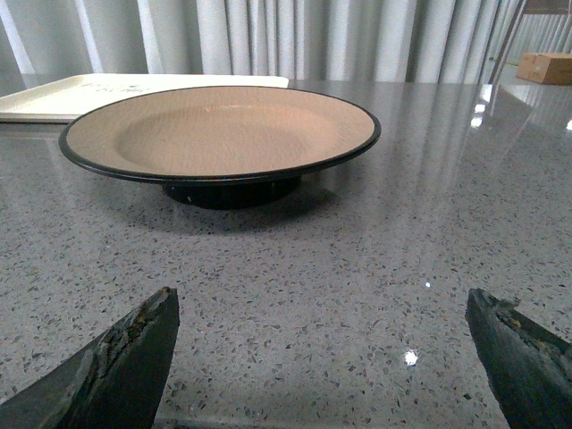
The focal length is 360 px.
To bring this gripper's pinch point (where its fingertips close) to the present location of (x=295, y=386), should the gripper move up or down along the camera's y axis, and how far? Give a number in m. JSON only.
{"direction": "down", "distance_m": 0.040}

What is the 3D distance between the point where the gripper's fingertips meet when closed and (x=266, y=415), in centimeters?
5.3

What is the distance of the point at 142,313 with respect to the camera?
8.4 cm

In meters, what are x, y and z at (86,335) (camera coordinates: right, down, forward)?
(-0.086, 0.050, 0.152)

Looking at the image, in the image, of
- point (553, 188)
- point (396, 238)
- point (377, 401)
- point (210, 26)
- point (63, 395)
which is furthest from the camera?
point (210, 26)

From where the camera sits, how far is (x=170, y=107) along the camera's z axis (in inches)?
12.60

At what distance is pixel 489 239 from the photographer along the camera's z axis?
0.710ft

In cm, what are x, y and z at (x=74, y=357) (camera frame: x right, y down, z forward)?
(-4.2, 2.8, 7.0)

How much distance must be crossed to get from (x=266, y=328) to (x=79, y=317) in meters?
0.086

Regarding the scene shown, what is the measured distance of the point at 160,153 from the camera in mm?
282

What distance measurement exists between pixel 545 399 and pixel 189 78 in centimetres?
69.7

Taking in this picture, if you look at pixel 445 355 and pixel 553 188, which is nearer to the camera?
pixel 445 355

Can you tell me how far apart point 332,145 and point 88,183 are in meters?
0.197

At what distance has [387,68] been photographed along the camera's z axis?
686 millimetres

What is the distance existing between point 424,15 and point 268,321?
2.255 feet

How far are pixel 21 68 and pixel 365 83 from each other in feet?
2.304

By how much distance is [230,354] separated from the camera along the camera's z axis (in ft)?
0.474

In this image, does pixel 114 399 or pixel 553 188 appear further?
pixel 553 188

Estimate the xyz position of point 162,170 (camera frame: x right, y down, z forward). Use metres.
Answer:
(-0.092, -0.036, 0.264)

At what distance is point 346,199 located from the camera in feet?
0.856

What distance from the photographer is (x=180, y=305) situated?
0.169 meters

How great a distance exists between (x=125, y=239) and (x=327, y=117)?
18.9 cm

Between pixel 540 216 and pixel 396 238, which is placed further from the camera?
pixel 540 216

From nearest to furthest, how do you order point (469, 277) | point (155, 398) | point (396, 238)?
point (155, 398) < point (469, 277) < point (396, 238)

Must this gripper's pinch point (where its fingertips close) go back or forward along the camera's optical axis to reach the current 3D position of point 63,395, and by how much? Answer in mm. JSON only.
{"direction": "back", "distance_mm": 39}

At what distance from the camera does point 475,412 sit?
12.3 centimetres

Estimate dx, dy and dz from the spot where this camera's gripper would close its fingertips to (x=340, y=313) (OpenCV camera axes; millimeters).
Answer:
(17, 21, 63)
